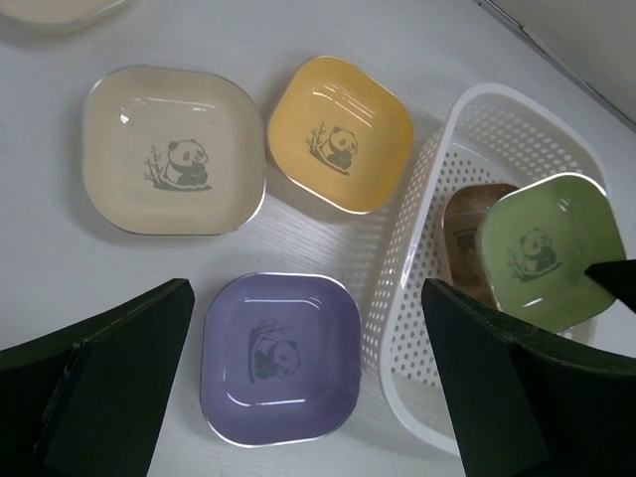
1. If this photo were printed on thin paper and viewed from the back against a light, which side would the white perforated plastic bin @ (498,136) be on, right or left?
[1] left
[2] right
[1]
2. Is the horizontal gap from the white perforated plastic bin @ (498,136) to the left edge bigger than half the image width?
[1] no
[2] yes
[2]
